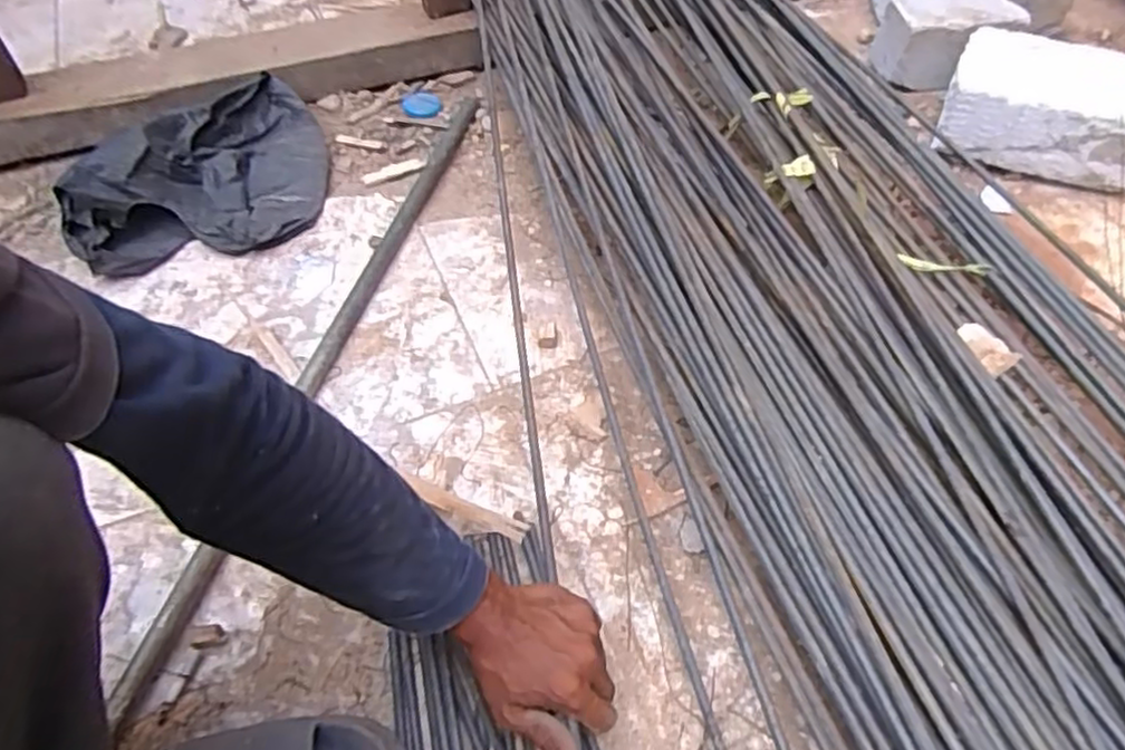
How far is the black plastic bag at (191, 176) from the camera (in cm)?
93.1
